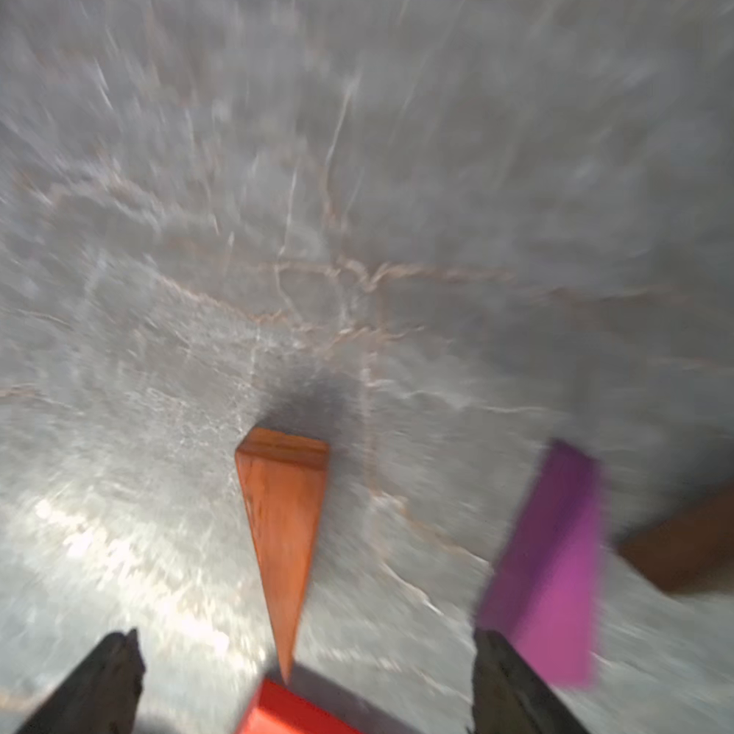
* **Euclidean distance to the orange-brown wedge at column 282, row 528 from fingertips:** 1.6 in
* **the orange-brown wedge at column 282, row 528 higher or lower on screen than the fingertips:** higher
